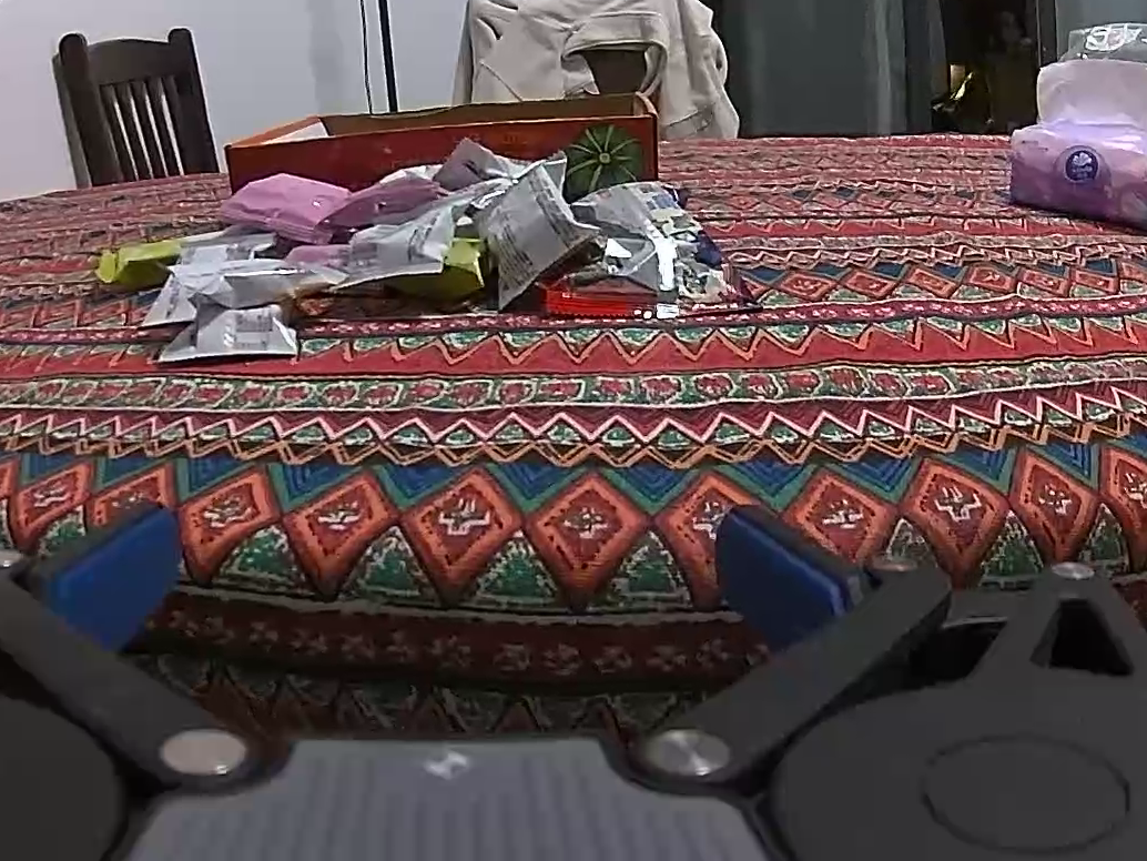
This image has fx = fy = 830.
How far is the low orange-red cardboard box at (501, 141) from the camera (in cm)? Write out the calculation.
Actual size ~ 32.6 cm
Edges: (225, 150), (656, 136)
Apparent size = sqrt((656 - 225)**2 + (150 - 136)**2) = 431 px
Distance from the camera = focal length * actual size / apparent size = 830 * 32.6 / 431 = 62.8 cm
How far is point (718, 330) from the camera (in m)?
0.348
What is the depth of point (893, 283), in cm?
38.4
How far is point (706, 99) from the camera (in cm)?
148.3
